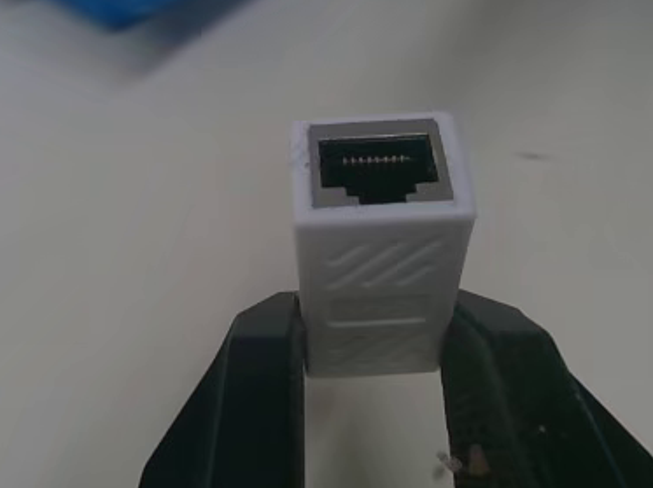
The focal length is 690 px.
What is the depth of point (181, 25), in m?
0.21
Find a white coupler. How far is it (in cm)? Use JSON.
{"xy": [379, 231], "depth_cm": 8.1}
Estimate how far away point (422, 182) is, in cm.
8.4
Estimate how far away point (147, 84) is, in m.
0.19
